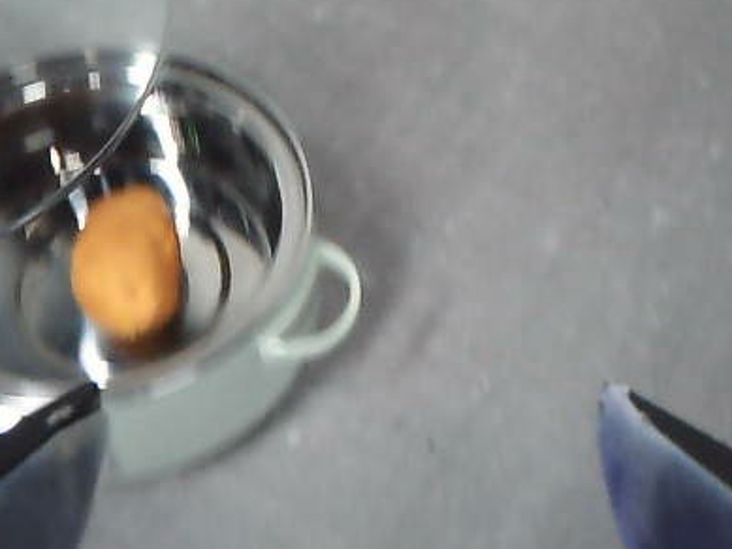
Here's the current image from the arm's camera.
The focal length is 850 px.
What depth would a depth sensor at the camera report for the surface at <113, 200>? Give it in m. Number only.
0.50
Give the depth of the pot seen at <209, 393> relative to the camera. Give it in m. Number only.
0.44
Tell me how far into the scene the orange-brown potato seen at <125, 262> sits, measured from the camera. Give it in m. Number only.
0.47
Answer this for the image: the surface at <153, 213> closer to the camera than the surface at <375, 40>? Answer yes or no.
Yes
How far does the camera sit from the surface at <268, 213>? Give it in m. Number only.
0.51
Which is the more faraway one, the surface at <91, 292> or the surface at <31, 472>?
surface at <91, 292>
